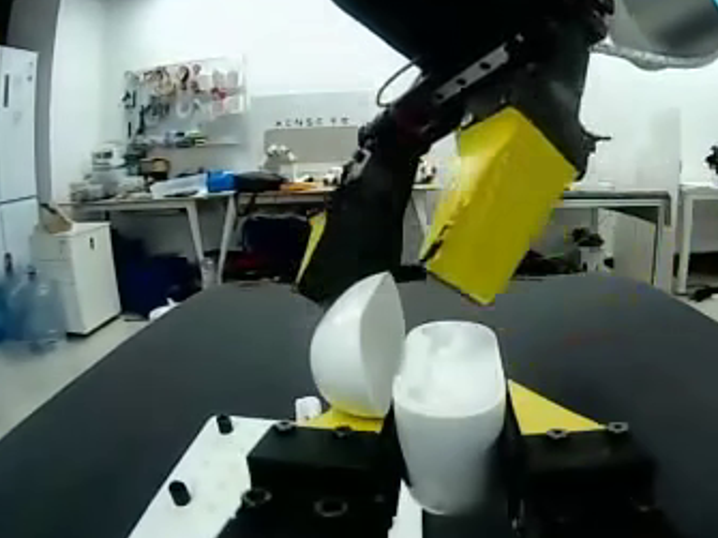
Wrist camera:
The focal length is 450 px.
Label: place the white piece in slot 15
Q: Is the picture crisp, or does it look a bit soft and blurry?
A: It looks a bit soft and blurry, with little fine detail.
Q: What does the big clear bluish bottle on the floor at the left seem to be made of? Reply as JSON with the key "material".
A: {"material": "plastic"}
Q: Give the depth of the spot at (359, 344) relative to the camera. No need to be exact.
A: The spot at (359, 344) sits 4 inches from the camera.
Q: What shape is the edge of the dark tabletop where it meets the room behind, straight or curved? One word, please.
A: Curved
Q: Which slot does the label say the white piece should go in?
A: Slot 15
